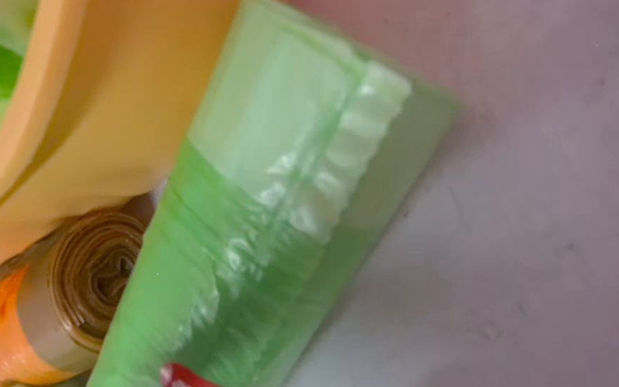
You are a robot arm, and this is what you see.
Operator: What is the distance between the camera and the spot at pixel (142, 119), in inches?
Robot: 3.9
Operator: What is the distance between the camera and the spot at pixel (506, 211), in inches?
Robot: 4.0
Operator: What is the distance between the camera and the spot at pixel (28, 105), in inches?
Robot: 2.8
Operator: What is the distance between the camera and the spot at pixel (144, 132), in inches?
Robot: 4.1
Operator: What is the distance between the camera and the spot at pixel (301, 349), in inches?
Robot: 4.2
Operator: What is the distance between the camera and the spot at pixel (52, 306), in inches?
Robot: 5.0
